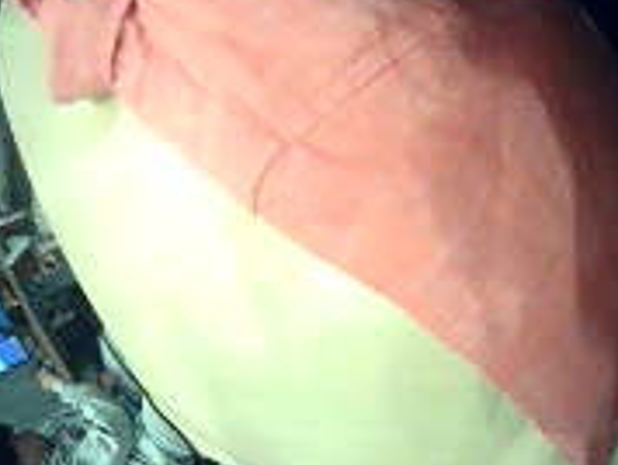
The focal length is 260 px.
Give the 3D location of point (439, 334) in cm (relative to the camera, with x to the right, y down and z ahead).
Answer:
(4.2, 2.8, 7.6)

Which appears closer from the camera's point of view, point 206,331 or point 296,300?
point 296,300

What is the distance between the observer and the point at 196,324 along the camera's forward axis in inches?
5.50

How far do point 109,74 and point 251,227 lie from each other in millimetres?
99

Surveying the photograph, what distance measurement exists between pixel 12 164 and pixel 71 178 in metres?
3.296

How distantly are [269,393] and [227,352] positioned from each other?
35 mm

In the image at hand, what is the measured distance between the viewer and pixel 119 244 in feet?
0.499

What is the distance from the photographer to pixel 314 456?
0.129 metres

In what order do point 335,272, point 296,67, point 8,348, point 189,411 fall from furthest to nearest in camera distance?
point 8,348 > point 189,411 > point 335,272 > point 296,67

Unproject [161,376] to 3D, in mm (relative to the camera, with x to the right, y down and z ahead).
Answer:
(-138, 138, 196)

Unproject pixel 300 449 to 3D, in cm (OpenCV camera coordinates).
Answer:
(0.5, 13.6, 13.2)

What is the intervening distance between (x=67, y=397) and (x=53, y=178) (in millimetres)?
878

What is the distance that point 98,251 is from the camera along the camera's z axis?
173mm

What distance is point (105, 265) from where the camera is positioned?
0.174 m

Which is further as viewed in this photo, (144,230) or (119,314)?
(119,314)

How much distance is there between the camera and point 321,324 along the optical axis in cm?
10.2

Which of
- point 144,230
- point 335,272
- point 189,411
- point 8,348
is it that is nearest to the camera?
point 335,272

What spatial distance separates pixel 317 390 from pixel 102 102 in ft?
0.654

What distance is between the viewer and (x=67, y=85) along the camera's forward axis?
8.8cm

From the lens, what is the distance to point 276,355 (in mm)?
118

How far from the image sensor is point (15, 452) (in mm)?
254

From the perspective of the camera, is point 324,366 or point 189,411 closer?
point 324,366

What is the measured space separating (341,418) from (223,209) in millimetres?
114
